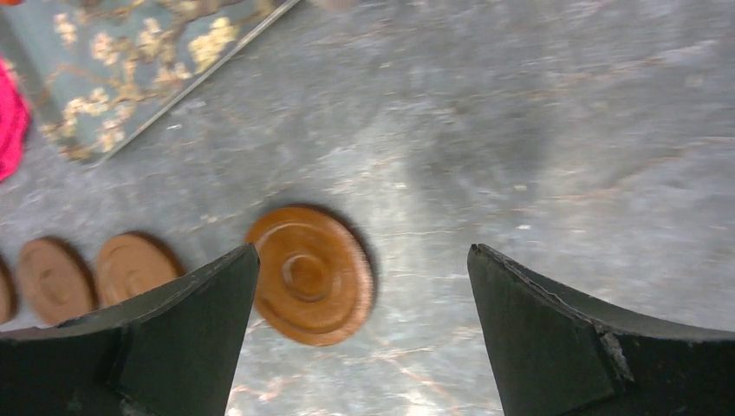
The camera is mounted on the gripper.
If a hook dragged the floral rectangular tray @ (108, 58) horizontally until it reached the nearer side edge of the picture, would it move left or right?
Options: left | right
left

Suppose the image is mirrored across its vertical midline. Is the round orange-brown coaster @ (136, 263) then left or right of centre?
Options: right | left
right

Suppose the image is mirrored so that its top and bottom trade places. Is the floral rectangular tray @ (108, 58) then on the left or right side?
Options: left | right
left

